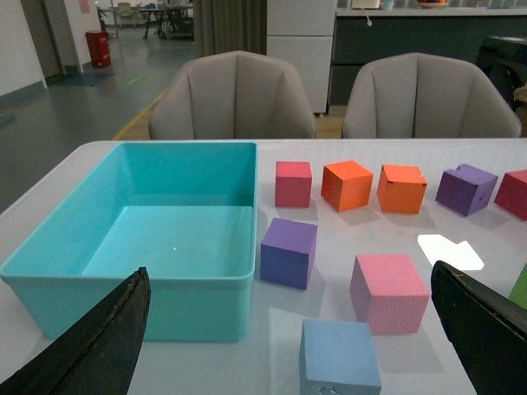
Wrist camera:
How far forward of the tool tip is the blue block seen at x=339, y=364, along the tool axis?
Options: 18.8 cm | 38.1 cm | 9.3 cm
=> 9.3 cm
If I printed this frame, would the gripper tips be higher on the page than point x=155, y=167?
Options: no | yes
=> no
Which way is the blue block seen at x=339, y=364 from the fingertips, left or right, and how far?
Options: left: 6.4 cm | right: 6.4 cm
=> right: 6.4 cm
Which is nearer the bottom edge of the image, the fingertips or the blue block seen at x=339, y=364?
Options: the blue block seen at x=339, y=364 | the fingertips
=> the blue block seen at x=339, y=364
